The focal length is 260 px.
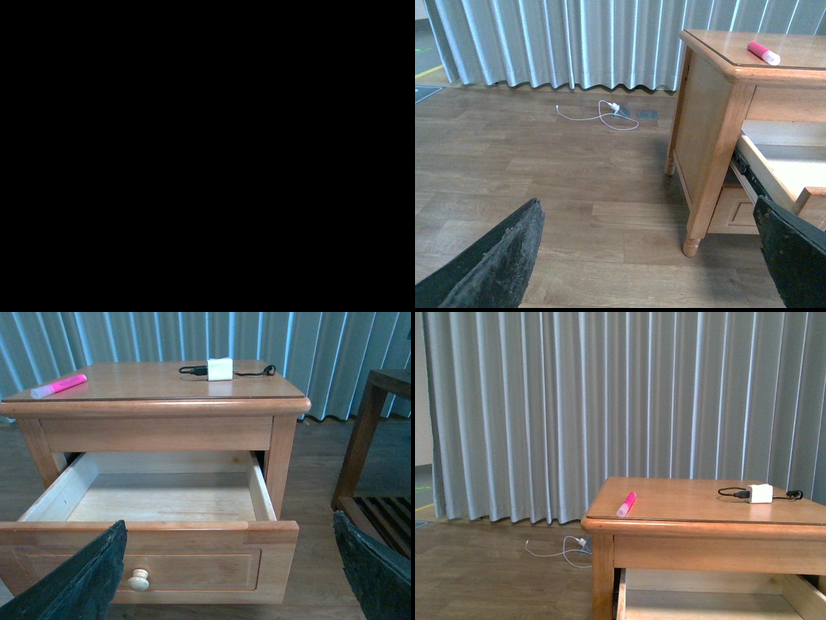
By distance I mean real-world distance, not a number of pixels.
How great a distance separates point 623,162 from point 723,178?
0.581m

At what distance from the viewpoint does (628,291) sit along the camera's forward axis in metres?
0.610

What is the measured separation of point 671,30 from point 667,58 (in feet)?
0.545

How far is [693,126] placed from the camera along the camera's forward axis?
0.656m

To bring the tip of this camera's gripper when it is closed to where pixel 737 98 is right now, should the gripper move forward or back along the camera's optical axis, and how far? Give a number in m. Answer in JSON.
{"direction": "forward", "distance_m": 0.316}

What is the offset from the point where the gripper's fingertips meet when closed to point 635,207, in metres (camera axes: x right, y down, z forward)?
(0.038, 0.147, 0.747)

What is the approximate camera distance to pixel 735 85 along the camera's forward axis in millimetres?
404

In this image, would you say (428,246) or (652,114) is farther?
(652,114)

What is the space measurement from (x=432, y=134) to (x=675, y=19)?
56.09 inches

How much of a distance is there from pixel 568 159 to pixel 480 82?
3.722ft

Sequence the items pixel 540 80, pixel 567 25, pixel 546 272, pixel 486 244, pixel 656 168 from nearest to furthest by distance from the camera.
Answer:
pixel 486 244
pixel 546 272
pixel 656 168
pixel 567 25
pixel 540 80

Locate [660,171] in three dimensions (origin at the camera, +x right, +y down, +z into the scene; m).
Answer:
(0.161, 0.056, 1.020)

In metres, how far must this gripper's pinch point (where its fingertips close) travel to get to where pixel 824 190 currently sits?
0.288

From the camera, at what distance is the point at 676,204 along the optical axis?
0.866 metres

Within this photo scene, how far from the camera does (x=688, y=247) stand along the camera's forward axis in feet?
2.199

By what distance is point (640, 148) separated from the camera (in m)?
1.158

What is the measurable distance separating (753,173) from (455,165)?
104.4cm

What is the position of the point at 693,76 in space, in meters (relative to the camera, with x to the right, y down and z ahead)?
(0.190, -0.209, 0.658)

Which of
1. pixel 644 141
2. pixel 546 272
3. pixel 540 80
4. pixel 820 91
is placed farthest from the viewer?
pixel 540 80

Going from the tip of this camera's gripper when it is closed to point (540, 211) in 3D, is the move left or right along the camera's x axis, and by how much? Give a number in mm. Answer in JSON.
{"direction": "left", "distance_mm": 41}

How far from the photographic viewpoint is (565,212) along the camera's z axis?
0.821m

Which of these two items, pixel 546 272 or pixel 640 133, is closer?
pixel 546 272

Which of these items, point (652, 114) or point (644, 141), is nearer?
point (644, 141)

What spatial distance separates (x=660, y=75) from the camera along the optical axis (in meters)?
1.696

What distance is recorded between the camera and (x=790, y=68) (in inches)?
15.27

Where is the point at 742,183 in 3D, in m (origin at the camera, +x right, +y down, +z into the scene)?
(0.222, 0.048, 0.463)

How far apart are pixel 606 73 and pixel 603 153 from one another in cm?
77.5
